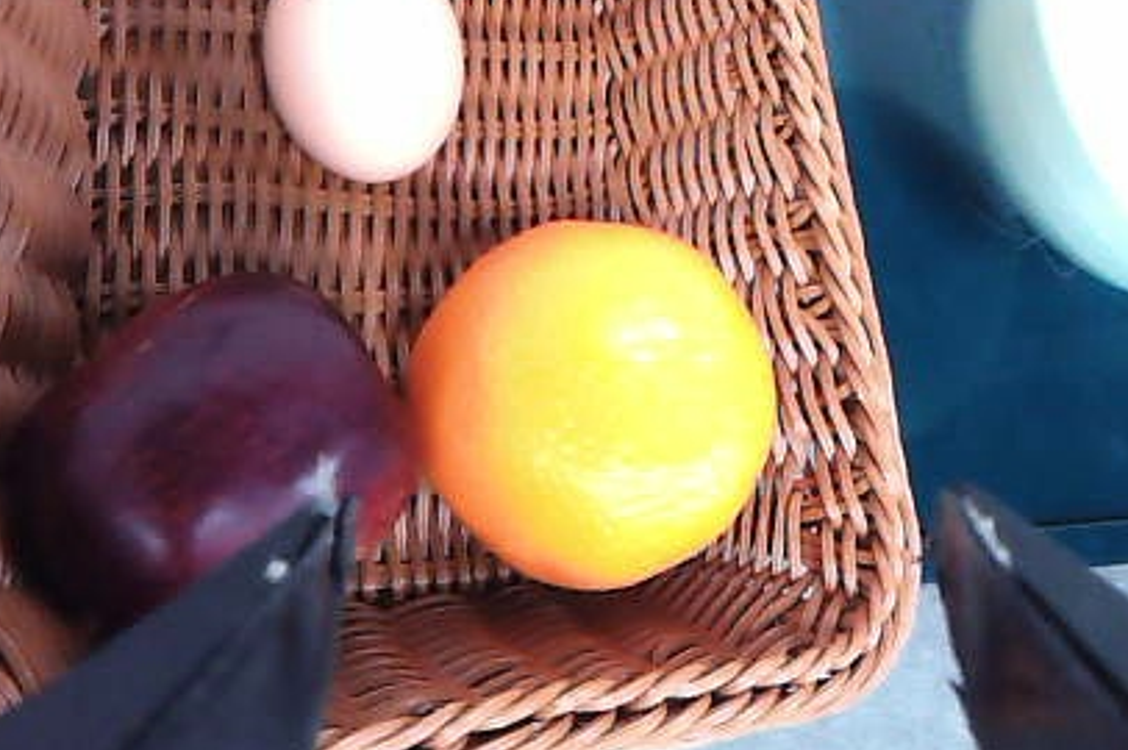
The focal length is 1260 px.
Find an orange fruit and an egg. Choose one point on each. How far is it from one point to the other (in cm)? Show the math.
Orange fruit: pixel (587, 379), depth ≈ 24.4 cm
Egg: pixel (359, 26), depth ≈ 27.2 cm
Gap across the image ≈ 8.9 cm
Depth gap = 27.2 − 24.4 = 2.8 cm
Distance = √(gap across the image² + depth gap²) = √(8.9² + 2.8²) = 9.3 cm
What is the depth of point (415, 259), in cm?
30.3
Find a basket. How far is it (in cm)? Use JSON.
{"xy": [81, 156], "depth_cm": 27.0}
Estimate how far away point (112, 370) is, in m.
0.215
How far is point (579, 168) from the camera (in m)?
0.331
